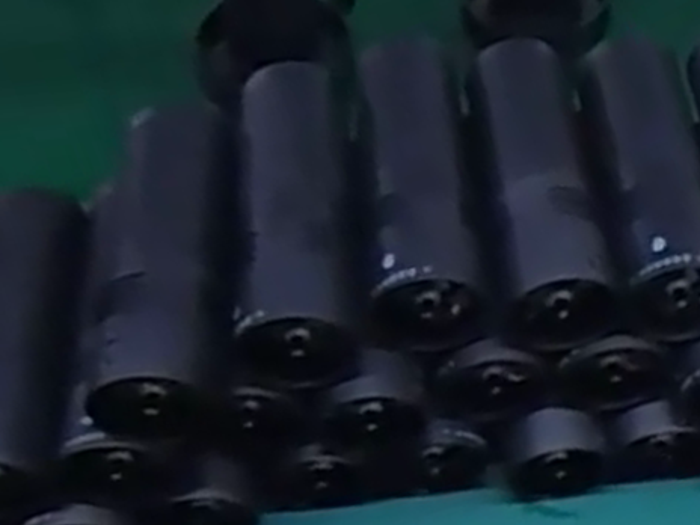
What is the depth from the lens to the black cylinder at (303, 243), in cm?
56.8
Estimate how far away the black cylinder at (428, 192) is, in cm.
58.3
